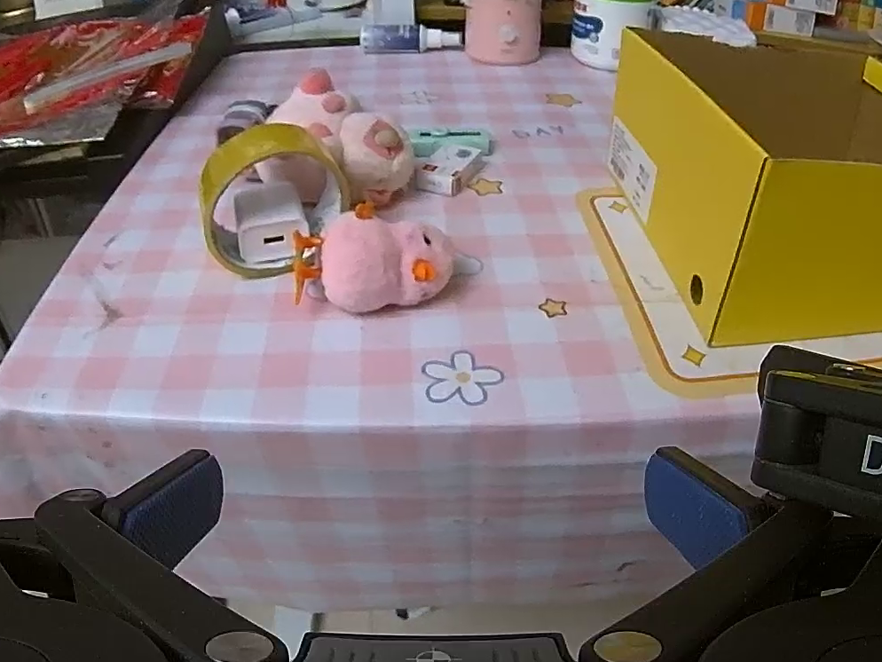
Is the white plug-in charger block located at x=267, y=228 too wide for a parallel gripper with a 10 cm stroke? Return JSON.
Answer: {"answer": false}
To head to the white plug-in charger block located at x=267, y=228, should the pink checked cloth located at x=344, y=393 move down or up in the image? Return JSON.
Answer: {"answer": "up"}
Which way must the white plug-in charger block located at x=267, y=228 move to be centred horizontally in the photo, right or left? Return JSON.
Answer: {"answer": "right"}
